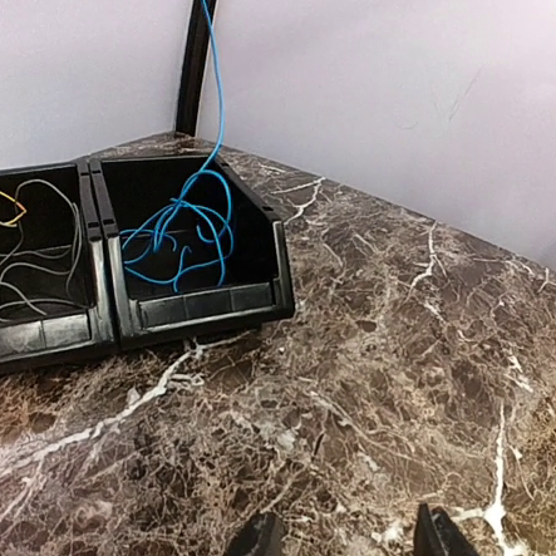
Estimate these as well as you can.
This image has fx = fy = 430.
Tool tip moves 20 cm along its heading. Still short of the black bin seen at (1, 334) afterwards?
No.

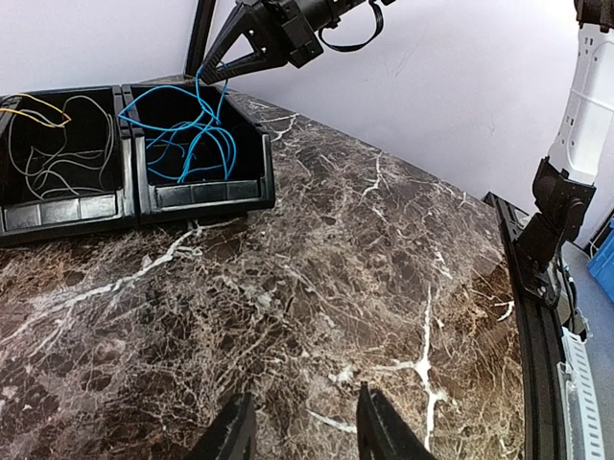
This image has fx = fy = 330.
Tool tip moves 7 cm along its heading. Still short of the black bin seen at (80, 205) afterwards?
Yes.

